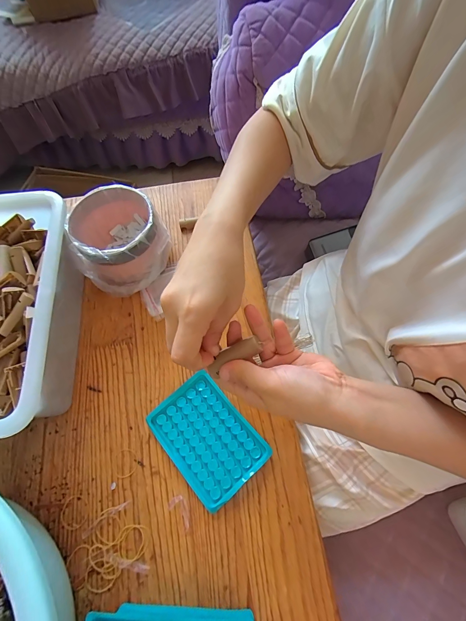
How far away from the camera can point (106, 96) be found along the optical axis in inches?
35.50

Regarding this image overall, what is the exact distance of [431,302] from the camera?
247 mm

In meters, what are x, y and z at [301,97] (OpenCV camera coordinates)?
(0.065, -0.201, 0.273)

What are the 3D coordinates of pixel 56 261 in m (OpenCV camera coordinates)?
(-0.204, -0.057, 0.336)

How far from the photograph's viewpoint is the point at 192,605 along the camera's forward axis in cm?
28.9

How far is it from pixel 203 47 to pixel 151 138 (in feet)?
1.149

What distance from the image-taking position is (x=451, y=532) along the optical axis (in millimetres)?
377

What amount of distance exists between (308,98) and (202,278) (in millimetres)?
202

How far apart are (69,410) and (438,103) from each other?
1.538ft

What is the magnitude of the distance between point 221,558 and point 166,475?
100mm

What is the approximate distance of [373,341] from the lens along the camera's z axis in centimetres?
31.5

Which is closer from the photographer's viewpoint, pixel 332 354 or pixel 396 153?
pixel 396 153

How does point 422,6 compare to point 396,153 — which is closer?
point 422,6

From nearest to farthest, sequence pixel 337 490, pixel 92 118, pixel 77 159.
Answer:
1. pixel 337 490
2. pixel 92 118
3. pixel 77 159

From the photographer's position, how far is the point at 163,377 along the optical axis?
1.256 ft

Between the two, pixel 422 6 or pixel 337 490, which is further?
pixel 337 490

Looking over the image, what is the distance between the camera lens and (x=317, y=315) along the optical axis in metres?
0.394

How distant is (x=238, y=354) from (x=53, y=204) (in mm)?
304

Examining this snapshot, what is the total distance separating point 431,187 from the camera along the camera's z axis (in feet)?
0.714

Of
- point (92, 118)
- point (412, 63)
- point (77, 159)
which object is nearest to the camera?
point (412, 63)

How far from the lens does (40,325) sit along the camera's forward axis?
305mm

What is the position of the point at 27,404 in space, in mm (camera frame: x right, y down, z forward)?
(-192, 88, 271)

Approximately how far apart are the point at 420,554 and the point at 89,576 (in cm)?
39.4
